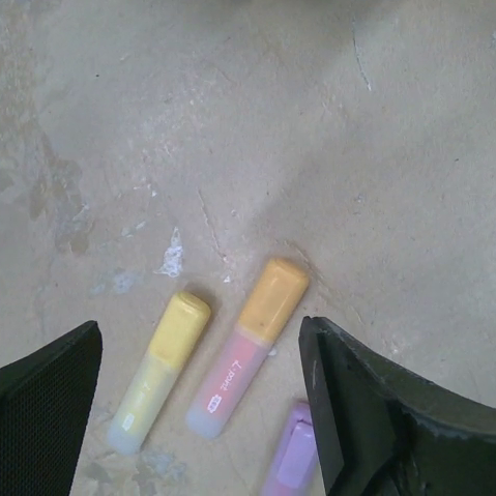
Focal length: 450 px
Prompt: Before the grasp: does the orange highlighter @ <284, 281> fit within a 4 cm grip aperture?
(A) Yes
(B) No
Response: (A) Yes

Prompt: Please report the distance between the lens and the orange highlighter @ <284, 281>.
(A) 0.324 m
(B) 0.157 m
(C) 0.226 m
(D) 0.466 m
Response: (C) 0.226 m

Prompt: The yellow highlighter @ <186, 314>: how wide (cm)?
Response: 2.2 cm

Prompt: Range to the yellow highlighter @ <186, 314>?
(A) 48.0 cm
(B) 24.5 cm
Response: (B) 24.5 cm

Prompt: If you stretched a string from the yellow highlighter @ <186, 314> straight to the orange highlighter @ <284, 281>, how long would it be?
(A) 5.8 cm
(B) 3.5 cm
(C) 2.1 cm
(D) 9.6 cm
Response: (A) 5.8 cm

